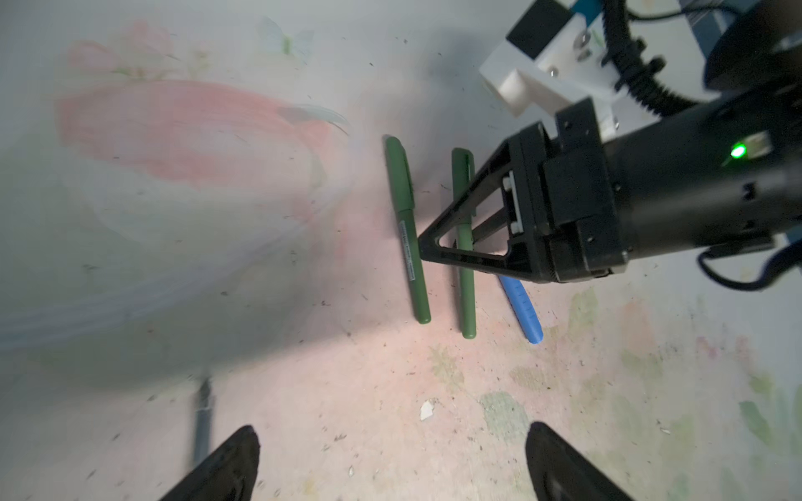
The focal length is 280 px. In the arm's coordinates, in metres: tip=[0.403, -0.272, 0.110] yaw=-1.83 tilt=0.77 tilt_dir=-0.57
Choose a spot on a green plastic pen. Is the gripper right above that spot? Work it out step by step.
Green plastic pen: pixel (466, 294)
Going straight down, the gripper lands at: (345, 395)
Offset right in the image: about 0.085 m
Offset up in the image: about 0.064 m
Image right, in the arm's axes = (cos(yaw), sin(yaw)) = (cos(-1.83), sin(-1.83)) = (-0.256, -0.967)
Image up, in the arm's axes = (-sin(yaw), cos(yaw)) = (0.967, -0.256)
Move = offset right * image right + offset up * image up = 0.085 * (-0.256, -0.967) + 0.064 * (0.967, -0.256) = (0.040, -0.099) m
New position = tip + move = (0.403, -0.272) + (0.040, -0.099) = (0.443, -0.371) m
Distance to move = sqrt(0.040^2 + (-0.099)^2) = 0.107 m
Lined up (within 0.02 m)? 0.107 >= 0.02, so no
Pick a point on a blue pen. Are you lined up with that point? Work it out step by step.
Blue pen: pixel (513, 287)
Going straight down, the gripper lands at: (345, 395)
Offset right in the image: about 0.130 m
Offset up in the image: about 0.071 m
Image right, in the arm's axes = (cos(yaw), sin(yaw)) = (cos(-1.83), sin(-1.83)) = (-0.256, -0.967)
Image up, in the arm's axes = (-sin(yaw), cos(yaw)) = (0.967, -0.256)
Move = offset right * image right + offset up * image up = 0.130 * (-0.256, -0.967) + 0.071 * (0.967, -0.256) = (0.035, -0.144) m
New position = tip + move = (0.403, -0.272) + (0.035, -0.144) = (0.438, -0.416) m
Distance to move = sqrt(0.035^2 + (-0.144)^2) = 0.148 m
Lined up (within 0.02 m)? 0.148 >= 0.02, so no
